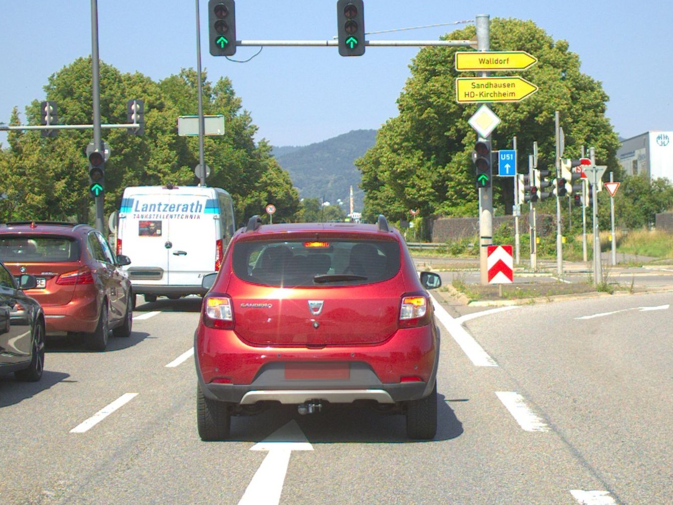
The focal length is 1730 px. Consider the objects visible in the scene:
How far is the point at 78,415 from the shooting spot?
46.0 feet

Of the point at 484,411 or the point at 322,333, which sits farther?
the point at 484,411

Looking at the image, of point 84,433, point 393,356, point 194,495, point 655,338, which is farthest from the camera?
point 655,338

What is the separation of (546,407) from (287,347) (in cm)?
351

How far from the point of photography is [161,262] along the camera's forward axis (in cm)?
3104

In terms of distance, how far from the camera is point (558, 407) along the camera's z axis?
14.6 metres

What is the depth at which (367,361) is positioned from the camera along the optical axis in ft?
38.5

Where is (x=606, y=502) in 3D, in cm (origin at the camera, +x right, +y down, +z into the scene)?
(149, 138, 952)

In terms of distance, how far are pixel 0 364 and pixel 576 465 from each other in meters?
5.87

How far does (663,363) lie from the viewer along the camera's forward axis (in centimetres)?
1887

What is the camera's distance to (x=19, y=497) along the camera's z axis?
32.5ft

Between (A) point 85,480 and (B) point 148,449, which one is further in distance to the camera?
(B) point 148,449

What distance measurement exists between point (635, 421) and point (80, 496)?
5309mm

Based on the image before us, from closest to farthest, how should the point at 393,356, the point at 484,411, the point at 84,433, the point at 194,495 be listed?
the point at 194,495, the point at 393,356, the point at 84,433, the point at 484,411

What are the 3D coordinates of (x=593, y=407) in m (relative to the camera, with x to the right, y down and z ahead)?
(2.17, 1.30, 14.53)

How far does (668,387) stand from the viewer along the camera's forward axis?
53.6 feet

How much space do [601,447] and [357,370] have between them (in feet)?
5.84

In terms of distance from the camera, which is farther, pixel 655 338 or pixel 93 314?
pixel 655 338

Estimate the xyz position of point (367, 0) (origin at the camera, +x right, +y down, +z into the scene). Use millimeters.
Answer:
(748, -6080, 42008)

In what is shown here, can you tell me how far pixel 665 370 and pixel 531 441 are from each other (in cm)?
632

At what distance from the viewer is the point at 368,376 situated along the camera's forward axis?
11529mm

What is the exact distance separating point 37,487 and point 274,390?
7.01ft

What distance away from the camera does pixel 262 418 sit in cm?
1233
